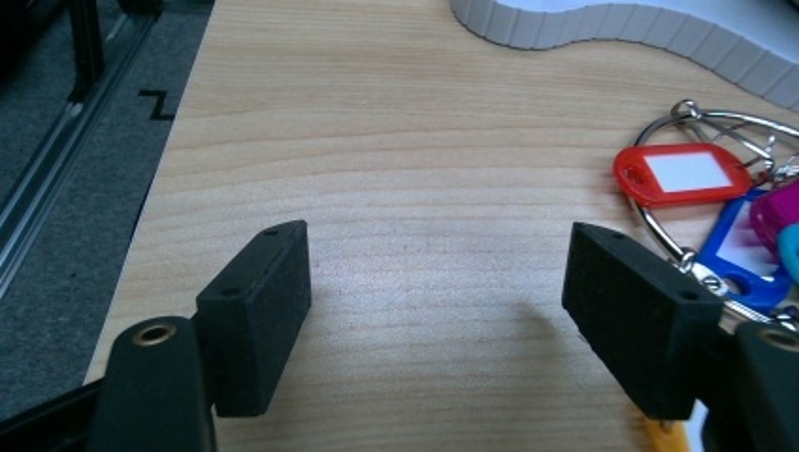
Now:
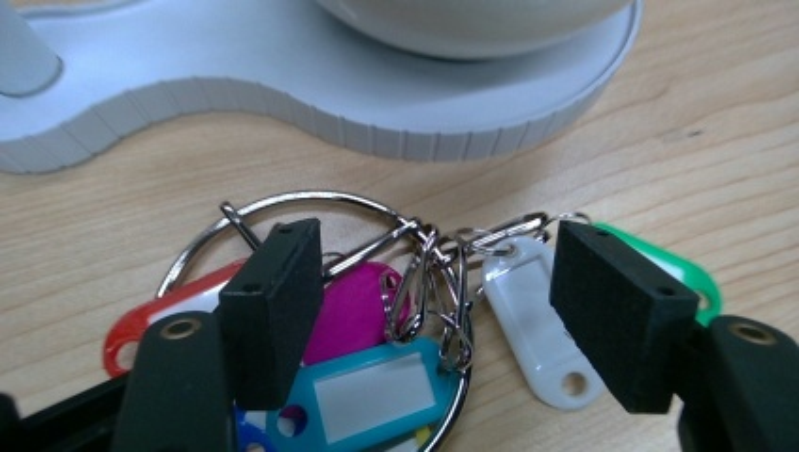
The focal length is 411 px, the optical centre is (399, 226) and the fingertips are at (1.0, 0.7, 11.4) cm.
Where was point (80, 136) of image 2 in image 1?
[566, 26]
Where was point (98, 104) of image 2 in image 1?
[590, 5]
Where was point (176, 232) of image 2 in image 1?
[624, 115]
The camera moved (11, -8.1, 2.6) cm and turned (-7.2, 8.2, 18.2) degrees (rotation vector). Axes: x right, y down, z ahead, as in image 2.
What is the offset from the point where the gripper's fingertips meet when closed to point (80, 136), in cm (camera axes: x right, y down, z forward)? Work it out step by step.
In image 1: (566, 26)
Lens distortion: small
Corrected for the turn = (566, 26) rotated by (7.2, -8.2, -18.2) degrees = (431, -69)
Parallax in x = 431 − 80 = 351 px
Pixels from centre = 431 − 399 = 32 px
Depth = (focal length × move right − pixels from centre × move ahead) / parallax = (411 × 11 − 32 × 2.6) / 351 = (4521 − 83.2) / 351 = 4437.8 / 351 = 12.6 cm
Right of the camera = (x − centre x) × depth / focal length = (80 − 399) × 12.6 / 411 = -9.8 cm
Down from the camera = (y − centre y) × depth / focal length = (136 − 226) × 12.6 / 411 = -2.8 cm
Offset = (right, down, depth) − fingertips = (-9.8, -2.8, 12.6) − (1.0, 0.7, 11.4) = (-10.8, -3.5, 1.2) cm
Would the fingertips close on that exact spot? no
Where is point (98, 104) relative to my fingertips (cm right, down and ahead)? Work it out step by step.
In image 1: (590, 5)
Lens distortion: small
Corrected for the turn = (590, 5) rotated by (7.2, -8.2, -18.2) degrees = (448, -97)
Parallax in x = 448 − 98 = 350 px
Pixels from centre = 448 − 399 = 49 px
Depth = (focal length × move right − pixels from centre × move ahead) / parallax = (411 × 11 − 49 × 2.6) / 350 = (4521 − 127.4) / 350 = 4393.6 / 350 = 12.6 cm
Right of the camera ≈ -9.4 cm
Down from the camera ≈ -3.8 cm
Offset = (right, down, depth) − fingertips = (-9.4, -3.8, 12.6) − (1.0, 0.7, 11.4) = (-10.4, -4.5, 1.2) cm
Would the fingertips close on that exact spot? no
